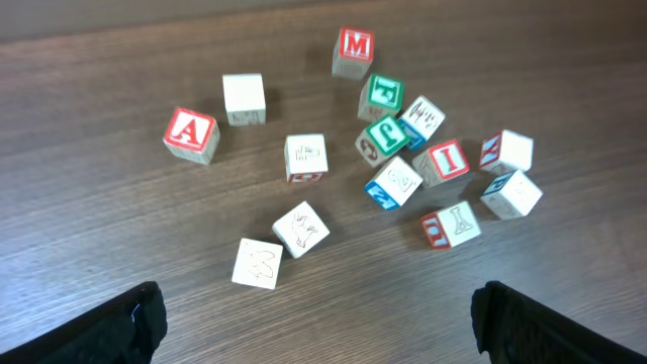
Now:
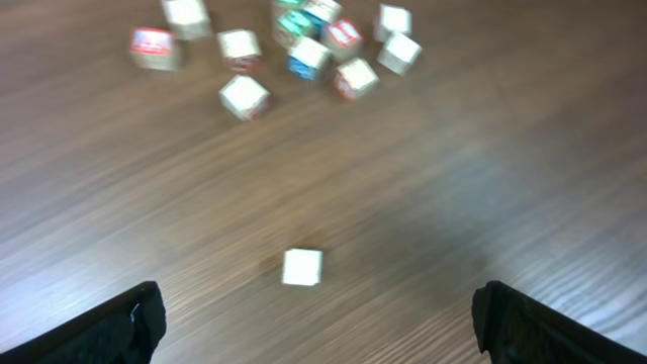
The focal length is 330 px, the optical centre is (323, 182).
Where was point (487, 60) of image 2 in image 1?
[618, 216]
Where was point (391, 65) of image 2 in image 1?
[499, 210]
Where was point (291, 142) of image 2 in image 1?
[347, 297]
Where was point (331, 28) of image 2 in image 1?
[432, 151]
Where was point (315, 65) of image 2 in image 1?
[404, 201]
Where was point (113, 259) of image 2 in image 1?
out of view
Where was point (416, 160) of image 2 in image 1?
hidden
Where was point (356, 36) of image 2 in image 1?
[461, 167]
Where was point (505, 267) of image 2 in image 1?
out of view
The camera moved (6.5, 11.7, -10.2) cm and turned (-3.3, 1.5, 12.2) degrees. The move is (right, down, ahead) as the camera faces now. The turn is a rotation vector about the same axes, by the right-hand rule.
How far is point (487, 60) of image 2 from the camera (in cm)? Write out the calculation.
In image 1: (618, 216)
Lens distortion: small
Corrected for the turn = (618, 216) rotated by (3.3, -1.5, -12.2) degrees = (602, 136)
Disparity in x = 602 - 487 = 115 px
Pixels from centre = 602 - 323 = 279 px
Depth = (focal length * move right - pixels from centre * move ahead) / disparity = (330 * 6.5 - 279 * (-10.2)) / 115 = (2145 - (-2845.8)) / 115 = 4990.8 / 115 = 43.4 cm
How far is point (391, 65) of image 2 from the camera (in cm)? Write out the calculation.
In image 1: (499, 210)
Lens distortion: small
Corrected for the turn = (499, 210) rotated by (3.3, -1.5, -12.2) degrees = (488, 154)
Disparity in x = 488 - 391 = 97 px
Pixels from centre = 488 - 323 = 165 px
Depth = (focal length * move right - pixels from centre * move ahead) / disparity = (330 * 6.5 - 165 * (-10.2)) / 97 = (2145 - (-1683)) / 97 = 3828 / 97 = 39.5 cm
